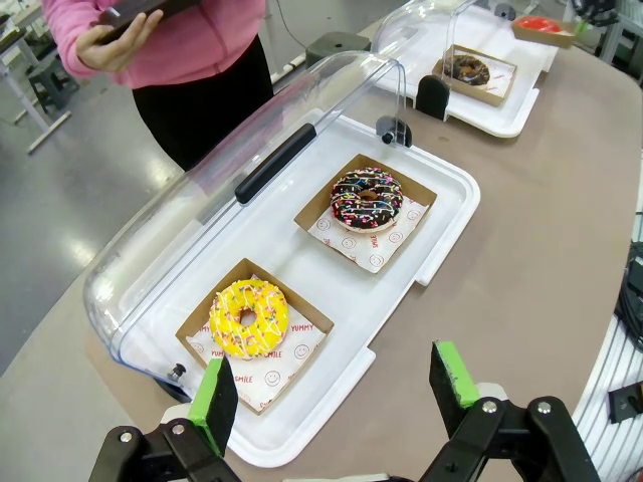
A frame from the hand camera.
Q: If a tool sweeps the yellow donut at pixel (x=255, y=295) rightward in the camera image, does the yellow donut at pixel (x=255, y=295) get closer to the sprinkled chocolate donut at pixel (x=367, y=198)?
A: yes
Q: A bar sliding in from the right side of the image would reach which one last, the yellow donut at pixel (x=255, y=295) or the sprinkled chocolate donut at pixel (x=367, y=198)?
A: the yellow donut
